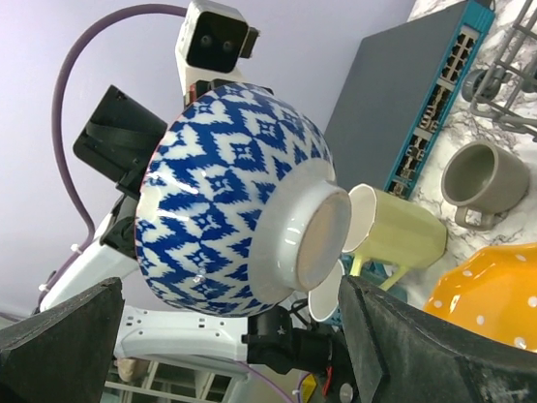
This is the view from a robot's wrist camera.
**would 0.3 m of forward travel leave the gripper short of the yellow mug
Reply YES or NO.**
NO

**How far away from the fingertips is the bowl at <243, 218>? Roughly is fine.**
0.03 m

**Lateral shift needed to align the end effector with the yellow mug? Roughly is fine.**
right 0.16 m

